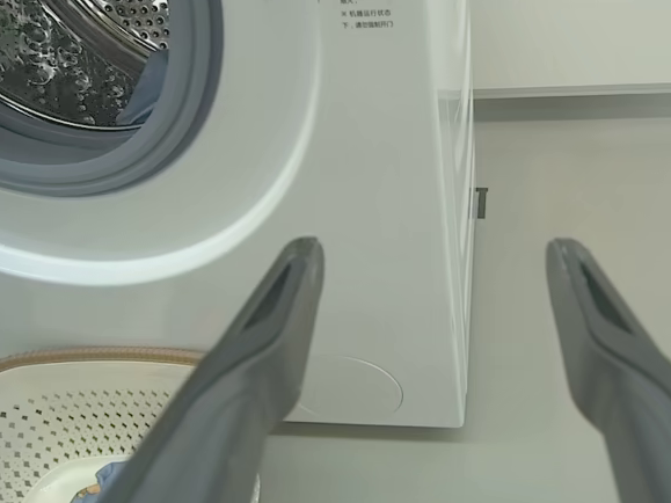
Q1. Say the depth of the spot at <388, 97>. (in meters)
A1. Around 0.336 m.

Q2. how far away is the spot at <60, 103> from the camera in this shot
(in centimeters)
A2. Around 55.2 cm.

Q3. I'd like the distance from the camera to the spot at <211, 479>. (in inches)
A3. Around 2.6 in.

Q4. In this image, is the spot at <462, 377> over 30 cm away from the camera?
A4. Yes.

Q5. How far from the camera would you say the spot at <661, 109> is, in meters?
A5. Around 1.048 m.

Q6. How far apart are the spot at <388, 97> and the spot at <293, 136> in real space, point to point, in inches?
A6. Around 2.8 in.

